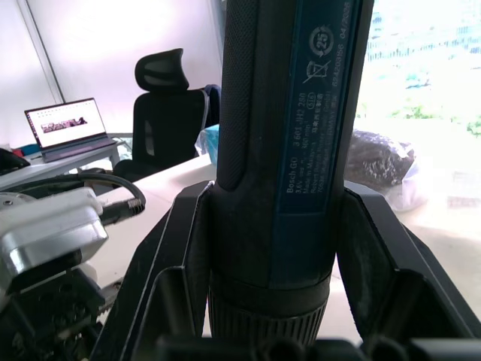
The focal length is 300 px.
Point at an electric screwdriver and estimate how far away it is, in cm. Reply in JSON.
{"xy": [294, 53], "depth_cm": 6.1}
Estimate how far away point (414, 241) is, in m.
0.063
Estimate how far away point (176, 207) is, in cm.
7.4
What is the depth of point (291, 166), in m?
0.067
